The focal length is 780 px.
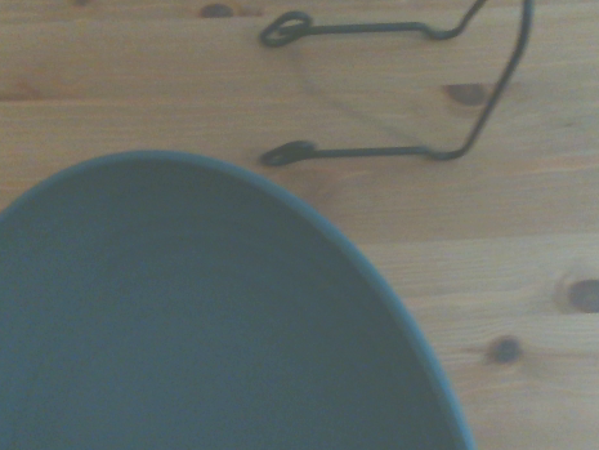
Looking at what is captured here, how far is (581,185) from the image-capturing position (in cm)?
45.5

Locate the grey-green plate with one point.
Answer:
(182, 371)

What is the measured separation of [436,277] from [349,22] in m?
0.160

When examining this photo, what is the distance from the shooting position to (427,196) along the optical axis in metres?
0.452

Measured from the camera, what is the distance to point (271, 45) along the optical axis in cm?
46.3

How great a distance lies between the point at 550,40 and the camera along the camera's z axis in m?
0.467

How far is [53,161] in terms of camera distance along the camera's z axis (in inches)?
17.74

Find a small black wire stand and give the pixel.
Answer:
(414, 75)

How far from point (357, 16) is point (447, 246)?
148 mm

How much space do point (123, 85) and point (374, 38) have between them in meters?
0.149

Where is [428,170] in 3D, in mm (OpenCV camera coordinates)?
(75, -32, 454)

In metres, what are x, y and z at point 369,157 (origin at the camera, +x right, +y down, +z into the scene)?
(0.041, -0.039, 0.454)

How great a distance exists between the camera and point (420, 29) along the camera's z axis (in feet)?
1.525

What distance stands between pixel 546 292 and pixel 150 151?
238 millimetres

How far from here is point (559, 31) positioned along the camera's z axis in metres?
0.468

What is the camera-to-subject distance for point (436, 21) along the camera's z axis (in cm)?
46.8
